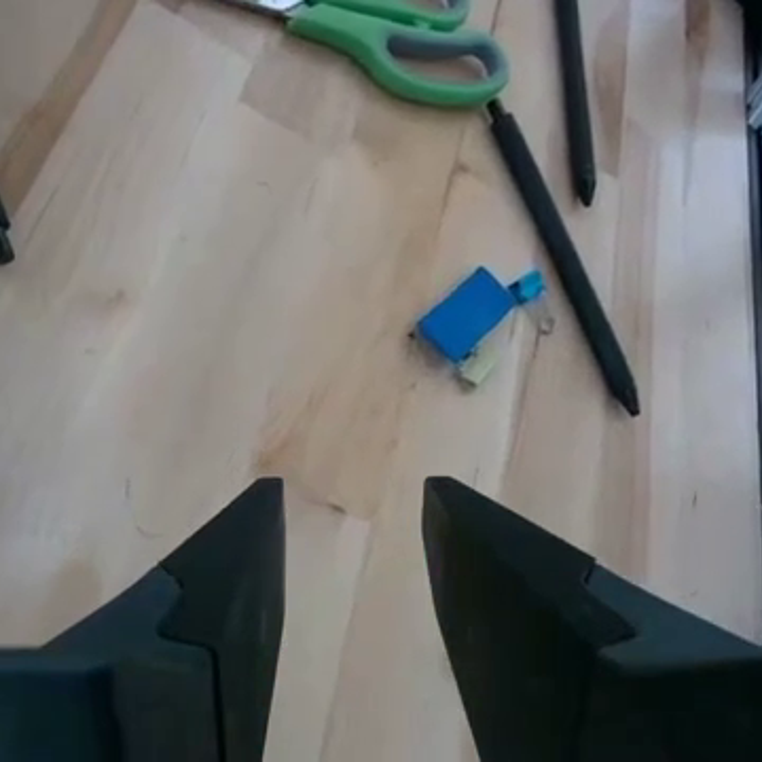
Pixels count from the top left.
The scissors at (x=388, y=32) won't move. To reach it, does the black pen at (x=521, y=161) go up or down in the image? up
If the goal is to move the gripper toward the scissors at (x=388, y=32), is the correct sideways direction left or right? right
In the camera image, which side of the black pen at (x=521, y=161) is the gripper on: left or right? left
